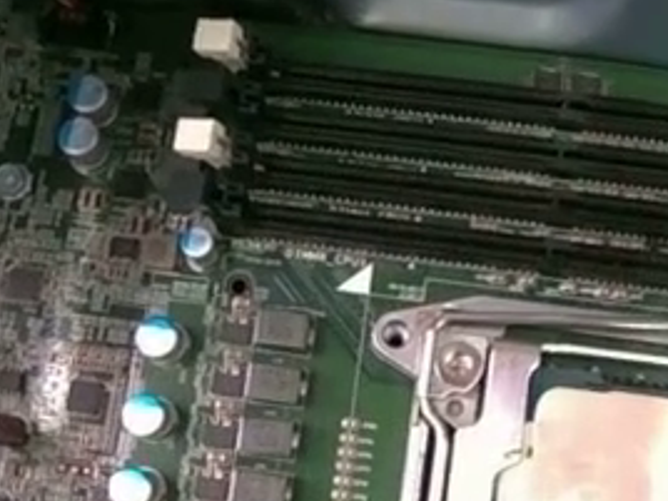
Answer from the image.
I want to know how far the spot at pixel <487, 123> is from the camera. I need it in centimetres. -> ~20.4 centimetres
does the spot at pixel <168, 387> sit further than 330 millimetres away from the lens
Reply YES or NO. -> NO
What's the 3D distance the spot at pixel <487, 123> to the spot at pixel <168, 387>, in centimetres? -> ~8.3 centimetres
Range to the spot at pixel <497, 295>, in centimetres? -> ~19.5 centimetres
